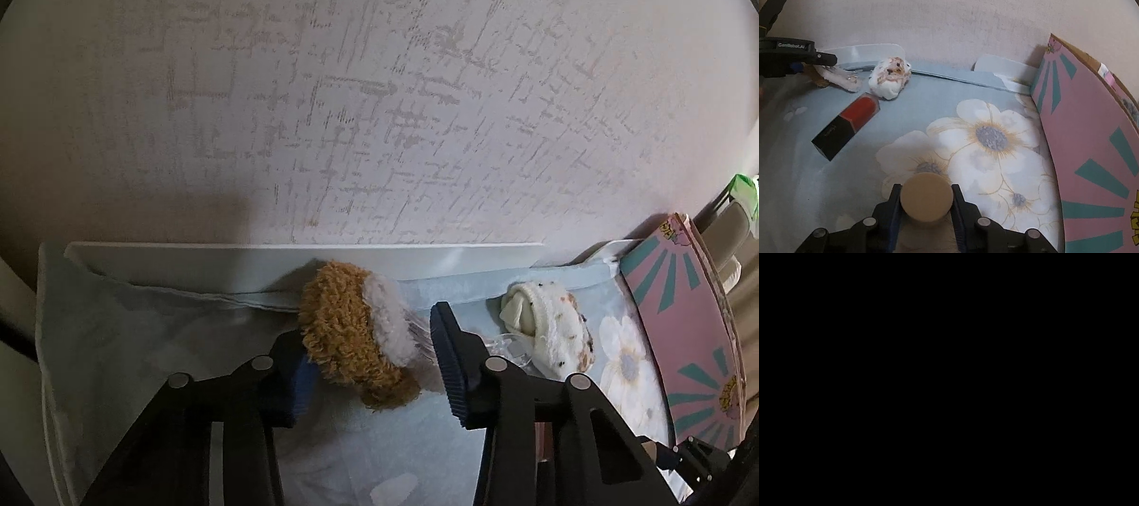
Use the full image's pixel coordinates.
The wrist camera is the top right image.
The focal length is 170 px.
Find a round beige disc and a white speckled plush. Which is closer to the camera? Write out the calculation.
Round beige disc: at (926, 201), depth ≈ 9.8 cm
White speckled plush: at (890, 78), depth ≈ 17.4 cm
Depths: 9.8 < 17.4
Answer: round beige disc
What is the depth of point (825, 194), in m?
0.128
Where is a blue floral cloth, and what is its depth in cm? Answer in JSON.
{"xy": [980, 129], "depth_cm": 17.8}
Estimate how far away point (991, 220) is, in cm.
7.5
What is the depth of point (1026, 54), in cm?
19.3
